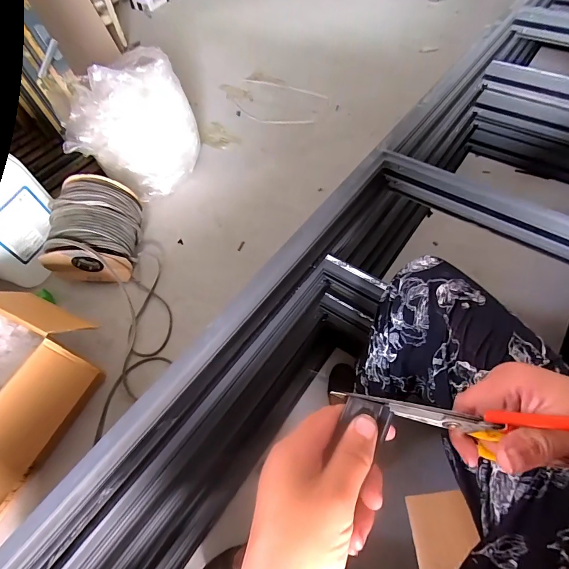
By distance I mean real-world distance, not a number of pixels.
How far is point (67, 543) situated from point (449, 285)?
0.665 meters

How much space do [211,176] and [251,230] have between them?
364 mm

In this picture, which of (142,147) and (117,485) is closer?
(117,485)

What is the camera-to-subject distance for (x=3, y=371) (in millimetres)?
859

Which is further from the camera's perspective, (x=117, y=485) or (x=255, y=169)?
(x=255, y=169)

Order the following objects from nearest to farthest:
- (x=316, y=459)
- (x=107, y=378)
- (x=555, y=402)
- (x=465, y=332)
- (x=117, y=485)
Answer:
(x=316, y=459) < (x=555, y=402) < (x=465, y=332) < (x=117, y=485) < (x=107, y=378)

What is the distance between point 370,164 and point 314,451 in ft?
2.558

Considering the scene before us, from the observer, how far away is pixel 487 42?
1.104 metres

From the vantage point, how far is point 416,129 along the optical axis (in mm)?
981

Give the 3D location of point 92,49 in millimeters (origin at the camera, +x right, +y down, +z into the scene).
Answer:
(-1117, -1370, 2017)

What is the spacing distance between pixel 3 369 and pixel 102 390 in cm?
24.0

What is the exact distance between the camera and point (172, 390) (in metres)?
0.579

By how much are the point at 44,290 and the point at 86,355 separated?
334mm

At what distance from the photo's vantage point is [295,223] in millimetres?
1263

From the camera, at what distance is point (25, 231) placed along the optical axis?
3.561ft

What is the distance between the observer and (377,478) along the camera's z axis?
0.221 m

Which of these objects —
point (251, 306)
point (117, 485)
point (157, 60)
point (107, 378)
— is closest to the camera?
point (117, 485)

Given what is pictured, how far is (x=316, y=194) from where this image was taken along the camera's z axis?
1371mm

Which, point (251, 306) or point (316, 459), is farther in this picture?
point (251, 306)

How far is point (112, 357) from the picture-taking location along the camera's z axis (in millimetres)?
1027

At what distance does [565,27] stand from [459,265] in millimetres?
886

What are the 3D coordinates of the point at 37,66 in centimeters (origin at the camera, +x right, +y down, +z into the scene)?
(-87.0, -76.8, 122.0)

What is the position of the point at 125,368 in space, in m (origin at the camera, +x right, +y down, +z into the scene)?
(-0.467, 0.248, 1.018)
